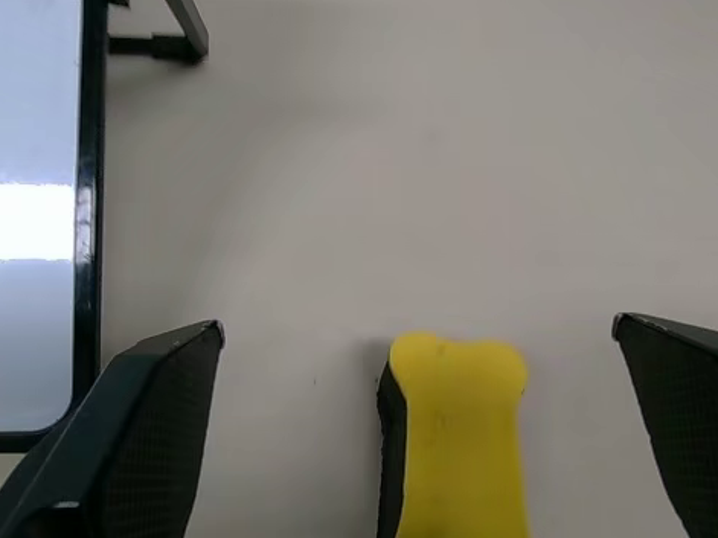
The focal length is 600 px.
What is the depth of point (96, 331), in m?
0.139
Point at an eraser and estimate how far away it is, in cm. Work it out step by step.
Position in the image: (456, 486)
Edges: (379, 485), (525, 493)
Apparent size = sqrt((525 - 379)**2 + (493 - 485)**2) = 146 px
Physical size ~ 3.8 cm
Depth = focal length * physical size / apparent size = 600 * 3.8 / 146 = 15.6 cm
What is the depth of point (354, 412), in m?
0.181
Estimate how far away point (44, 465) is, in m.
0.061
